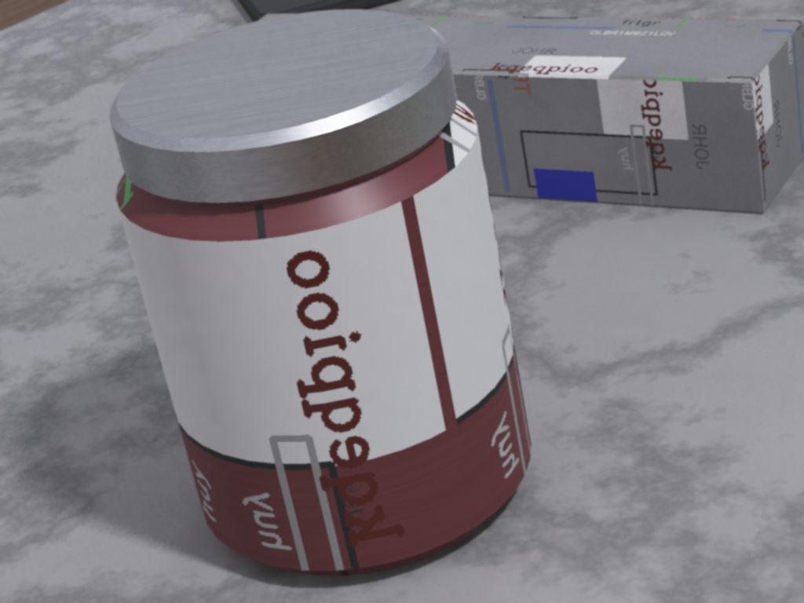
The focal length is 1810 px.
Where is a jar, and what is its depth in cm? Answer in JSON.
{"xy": [324, 288], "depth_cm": 35.8}
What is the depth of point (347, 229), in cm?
35.4
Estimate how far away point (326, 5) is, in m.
0.730
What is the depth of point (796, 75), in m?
0.529
